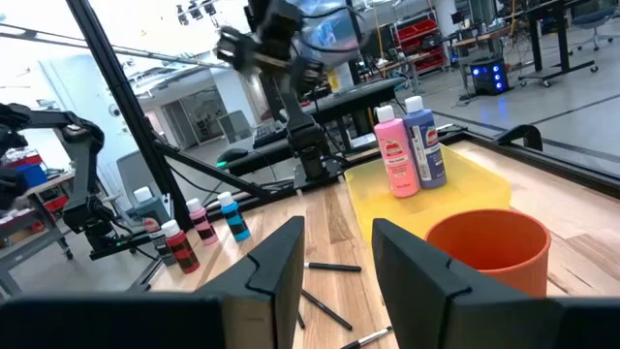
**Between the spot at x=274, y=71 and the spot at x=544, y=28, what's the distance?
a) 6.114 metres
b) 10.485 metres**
a) 6.114 metres

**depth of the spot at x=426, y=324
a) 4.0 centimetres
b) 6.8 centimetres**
b) 6.8 centimetres

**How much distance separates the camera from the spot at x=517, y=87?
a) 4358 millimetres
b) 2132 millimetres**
a) 4358 millimetres

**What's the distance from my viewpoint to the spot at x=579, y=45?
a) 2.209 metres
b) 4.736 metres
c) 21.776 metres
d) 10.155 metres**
b) 4.736 metres

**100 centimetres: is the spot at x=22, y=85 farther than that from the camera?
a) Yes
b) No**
a) Yes

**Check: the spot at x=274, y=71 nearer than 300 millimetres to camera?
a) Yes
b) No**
b) No

